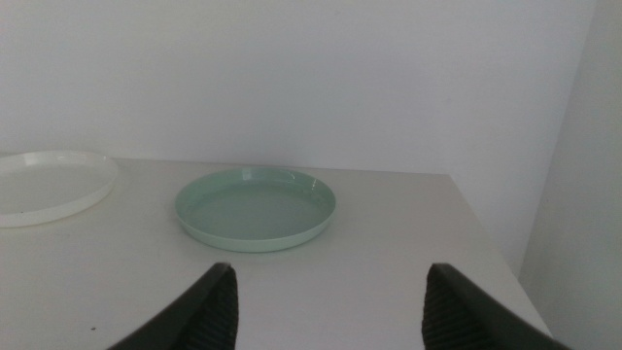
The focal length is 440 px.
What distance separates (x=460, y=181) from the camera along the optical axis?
65.5 centimetres

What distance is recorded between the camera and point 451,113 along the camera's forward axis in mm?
613

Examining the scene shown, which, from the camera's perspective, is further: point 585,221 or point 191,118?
point 191,118

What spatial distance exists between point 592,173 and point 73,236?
604 millimetres

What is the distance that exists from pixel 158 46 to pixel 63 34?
0.423ft

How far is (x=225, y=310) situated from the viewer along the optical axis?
0.10 metres

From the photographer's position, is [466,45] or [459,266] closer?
[459,266]

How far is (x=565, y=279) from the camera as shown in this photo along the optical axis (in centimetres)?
58.8

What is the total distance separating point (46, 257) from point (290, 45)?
37.5cm

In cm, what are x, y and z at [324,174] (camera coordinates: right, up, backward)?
(2.9, 0.4, -64.5)

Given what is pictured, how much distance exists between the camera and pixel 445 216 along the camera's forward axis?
1.758 ft

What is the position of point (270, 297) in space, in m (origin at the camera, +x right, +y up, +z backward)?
(-0.029, -0.104, -0.383)

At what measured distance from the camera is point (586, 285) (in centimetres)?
54.1

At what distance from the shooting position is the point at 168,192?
57.4 centimetres

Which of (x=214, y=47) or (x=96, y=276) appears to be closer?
(x=96, y=276)

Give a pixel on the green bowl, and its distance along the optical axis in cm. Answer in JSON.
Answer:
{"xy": [255, 206], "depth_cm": 53.9}

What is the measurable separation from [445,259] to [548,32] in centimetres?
33.8

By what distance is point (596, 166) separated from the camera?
1.747 feet
